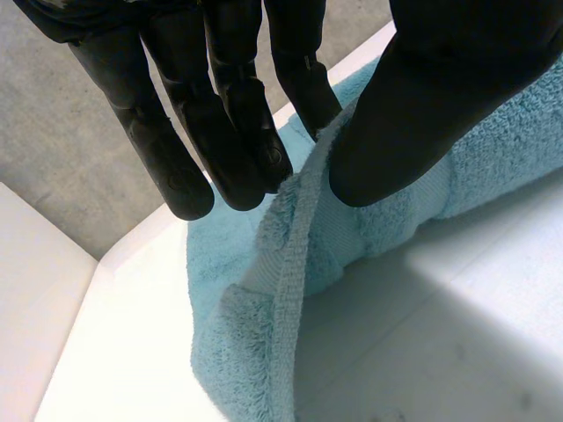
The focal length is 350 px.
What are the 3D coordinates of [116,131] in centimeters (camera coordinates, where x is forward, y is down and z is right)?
(58.6, -14.1, -28.3)

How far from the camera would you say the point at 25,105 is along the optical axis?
0.536m

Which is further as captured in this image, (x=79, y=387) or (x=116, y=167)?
(x=116, y=167)

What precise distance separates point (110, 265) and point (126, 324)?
0.732 ft

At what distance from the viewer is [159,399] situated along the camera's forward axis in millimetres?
238

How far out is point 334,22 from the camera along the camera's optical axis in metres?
0.636

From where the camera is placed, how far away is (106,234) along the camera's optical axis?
631 mm

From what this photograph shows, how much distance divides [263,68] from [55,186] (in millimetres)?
416

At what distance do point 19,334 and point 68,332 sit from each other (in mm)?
62

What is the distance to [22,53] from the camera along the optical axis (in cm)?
51.5

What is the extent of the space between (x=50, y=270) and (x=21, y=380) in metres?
0.189

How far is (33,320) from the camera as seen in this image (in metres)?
0.401

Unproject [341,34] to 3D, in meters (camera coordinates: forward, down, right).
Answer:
(0.648, -0.339, 0.112)

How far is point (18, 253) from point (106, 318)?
0.581ft

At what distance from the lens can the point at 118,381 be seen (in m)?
0.286

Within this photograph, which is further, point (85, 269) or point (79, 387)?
point (85, 269)

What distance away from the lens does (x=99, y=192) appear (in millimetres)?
608

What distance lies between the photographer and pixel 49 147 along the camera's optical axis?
1.849 feet

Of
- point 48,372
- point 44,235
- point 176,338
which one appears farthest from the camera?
point 44,235

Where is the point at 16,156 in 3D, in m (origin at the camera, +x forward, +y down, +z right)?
(0.554, -0.092, -0.431)

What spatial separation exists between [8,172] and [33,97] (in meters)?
0.131

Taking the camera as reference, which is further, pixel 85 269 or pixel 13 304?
pixel 85 269

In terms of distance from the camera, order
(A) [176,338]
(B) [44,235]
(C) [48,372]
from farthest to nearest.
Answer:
1. (B) [44,235]
2. (C) [48,372]
3. (A) [176,338]
